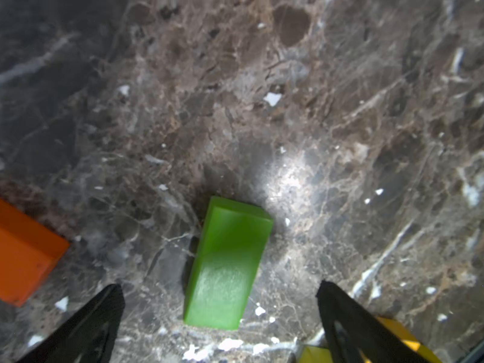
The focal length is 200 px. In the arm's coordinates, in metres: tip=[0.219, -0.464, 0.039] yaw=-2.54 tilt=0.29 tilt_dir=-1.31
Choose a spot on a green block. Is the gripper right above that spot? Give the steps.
Green block: pixel (229, 267)
Going straight down, the gripper lands at: (216, 285)
Gap right in the picture ~ 0.006 m
Gap up in the picture ~ 0.009 m
Picture right, in the arm's axes = (cos(yaw), sin(yaw)) = (cos(-2.54), sin(-2.54)) = (-0.824, -0.566)
Picture up, in the arm's axes = (-sin(yaw), cos(yaw)) = (0.566, -0.824)
Move = gap right * picture right + gap up * picture up = 0.006 * (-0.824, -0.566) + 0.009 * (0.566, -0.824) = (0.000, -0.011) m
New position = tip + move = (0.219, -0.464) + (0.000, -0.011) = (0.219, -0.475) m
Length of the move = sqrt(0.000**2 + (-0.011)**2) = 0.011 m
Lined up (within 0.02 m)? 0.011 < 0.02, so yes
